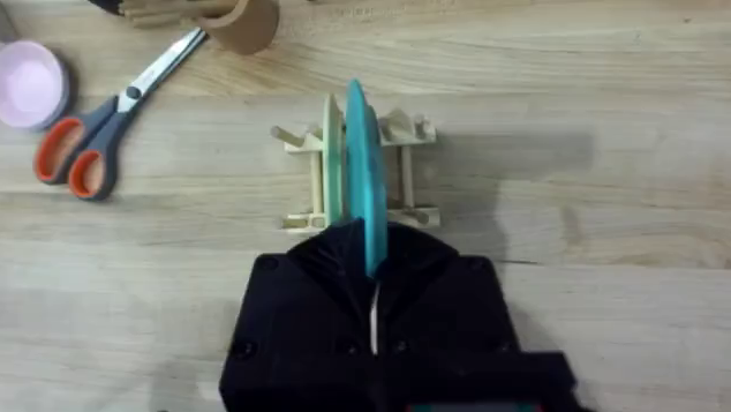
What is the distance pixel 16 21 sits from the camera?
0.408 metres

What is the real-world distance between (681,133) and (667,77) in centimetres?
4.5

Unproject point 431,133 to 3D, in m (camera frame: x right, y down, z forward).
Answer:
(0.053, -0.059, 0.338)

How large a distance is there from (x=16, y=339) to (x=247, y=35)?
361 millimetres

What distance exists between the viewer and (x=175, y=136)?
0.384m

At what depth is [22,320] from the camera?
404 mm

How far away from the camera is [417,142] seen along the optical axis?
33.7cm

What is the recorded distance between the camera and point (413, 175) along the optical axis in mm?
353

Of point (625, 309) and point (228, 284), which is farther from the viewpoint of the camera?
point (228, 284)

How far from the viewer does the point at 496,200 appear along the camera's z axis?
1.128 feet

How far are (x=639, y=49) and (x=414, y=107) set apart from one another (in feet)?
0.596

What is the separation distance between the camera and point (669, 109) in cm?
32.6

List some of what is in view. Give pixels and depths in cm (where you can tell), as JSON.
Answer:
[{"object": "teal plate", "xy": [362, 162]}, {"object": "cream plate", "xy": [331, 155], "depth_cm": 23.1}, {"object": "dish rack", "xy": [304, 137], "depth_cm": 35.2}]

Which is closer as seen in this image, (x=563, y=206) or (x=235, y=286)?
(x=563, y=206)

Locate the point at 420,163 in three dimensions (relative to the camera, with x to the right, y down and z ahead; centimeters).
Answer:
(4.6, -3.6, 35.3)

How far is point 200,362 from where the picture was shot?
14.91 inches

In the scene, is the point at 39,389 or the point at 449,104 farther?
the point at 39,389

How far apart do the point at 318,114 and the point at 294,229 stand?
0.331ft
